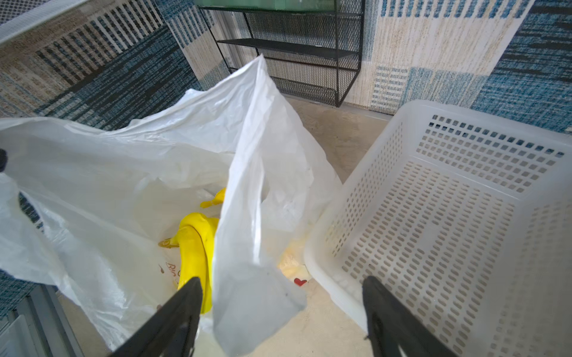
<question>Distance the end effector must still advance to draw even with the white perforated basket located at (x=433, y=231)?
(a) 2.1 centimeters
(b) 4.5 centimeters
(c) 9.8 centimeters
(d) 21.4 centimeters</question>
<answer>(d) 21.4 centimeters</answer>
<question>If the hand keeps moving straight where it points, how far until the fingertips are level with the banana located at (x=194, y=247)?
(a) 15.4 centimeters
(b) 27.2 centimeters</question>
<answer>(a) 15.4 centimeters</answer>
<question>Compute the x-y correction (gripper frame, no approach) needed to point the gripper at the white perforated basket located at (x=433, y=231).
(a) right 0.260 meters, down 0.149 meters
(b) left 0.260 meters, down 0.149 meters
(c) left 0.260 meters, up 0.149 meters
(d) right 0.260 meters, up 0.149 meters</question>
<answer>(a) right 0.260 meters, down 0.149 meters</answer>
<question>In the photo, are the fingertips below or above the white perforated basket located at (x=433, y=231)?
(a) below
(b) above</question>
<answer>(a) below</answer>
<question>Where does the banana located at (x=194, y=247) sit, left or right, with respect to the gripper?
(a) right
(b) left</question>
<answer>(b) left</answer>
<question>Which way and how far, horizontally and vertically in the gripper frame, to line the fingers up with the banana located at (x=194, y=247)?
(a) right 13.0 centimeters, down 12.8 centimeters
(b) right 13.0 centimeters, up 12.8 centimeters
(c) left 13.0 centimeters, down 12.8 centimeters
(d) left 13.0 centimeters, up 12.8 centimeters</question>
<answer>(c) left 13.0 centimeters, down 12.8 centimeters</answer>
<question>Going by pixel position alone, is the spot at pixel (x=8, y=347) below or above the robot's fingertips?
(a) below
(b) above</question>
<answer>(a) below</answer>
